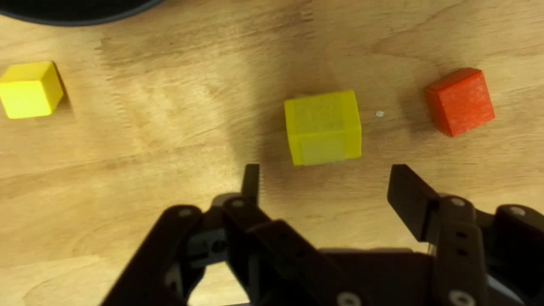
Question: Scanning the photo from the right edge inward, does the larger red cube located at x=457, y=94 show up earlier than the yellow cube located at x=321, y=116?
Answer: Yes.

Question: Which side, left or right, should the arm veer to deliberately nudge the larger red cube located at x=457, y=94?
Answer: Right.

